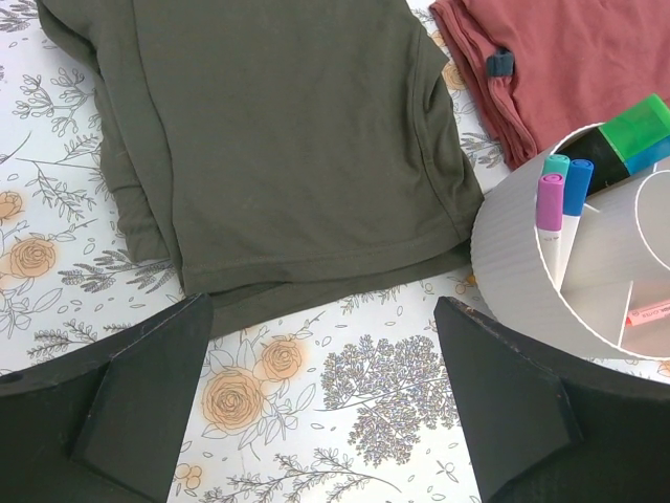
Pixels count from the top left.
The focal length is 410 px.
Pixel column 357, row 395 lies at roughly 28.6 centimetres from the camera.
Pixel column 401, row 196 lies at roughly 30.2 centimetres from the camera.
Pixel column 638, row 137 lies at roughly 24.2 centimetres from the camera.
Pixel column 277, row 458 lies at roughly 26.7 centimetres from the camera.
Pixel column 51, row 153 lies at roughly 28.1 centimetres from the camera.
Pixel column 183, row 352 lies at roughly 12.3 centimetres from the camera.
